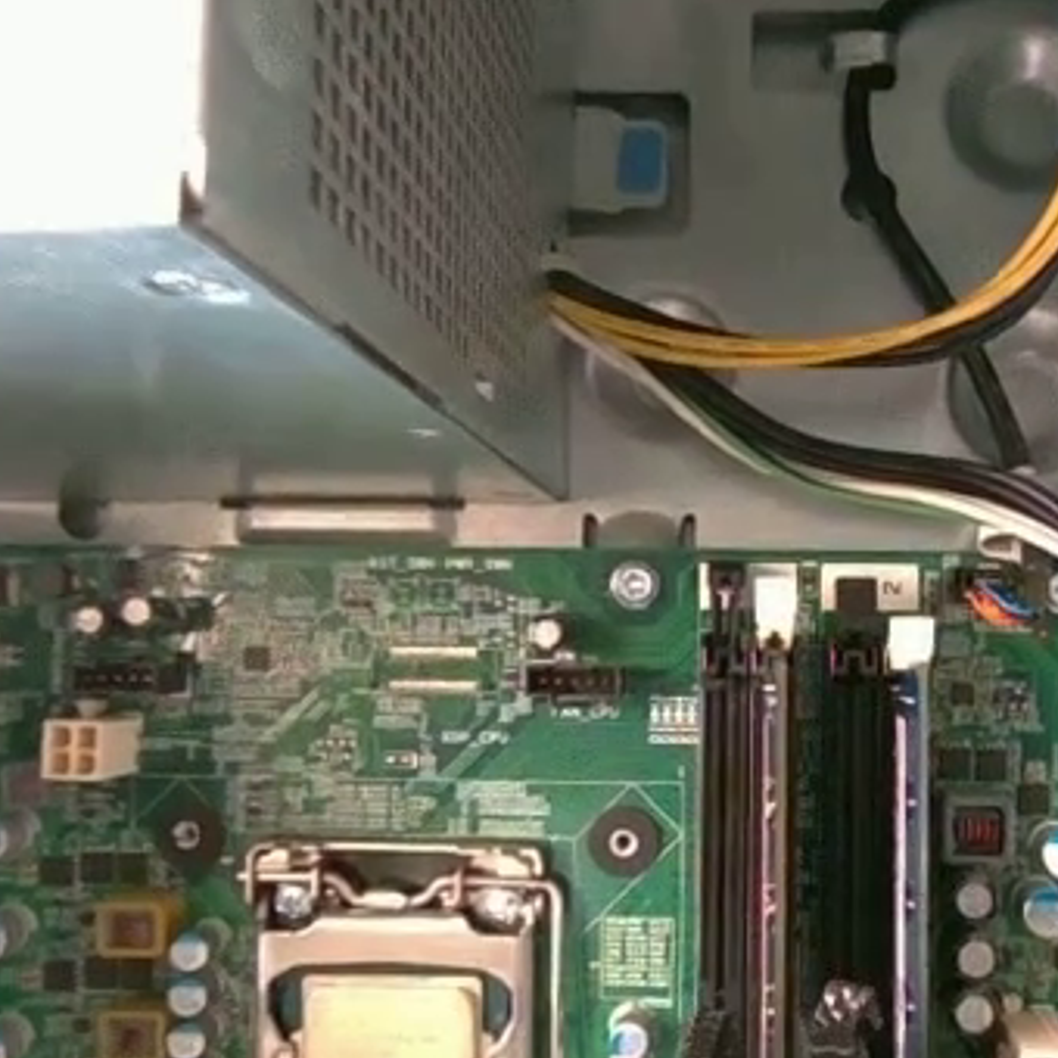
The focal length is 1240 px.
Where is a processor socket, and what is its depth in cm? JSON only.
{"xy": [406, 981], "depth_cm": 20.3}
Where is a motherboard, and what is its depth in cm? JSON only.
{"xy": [213, 888], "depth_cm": 20.9}
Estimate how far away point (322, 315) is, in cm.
9.3
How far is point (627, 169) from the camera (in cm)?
22.3
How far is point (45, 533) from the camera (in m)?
0.22
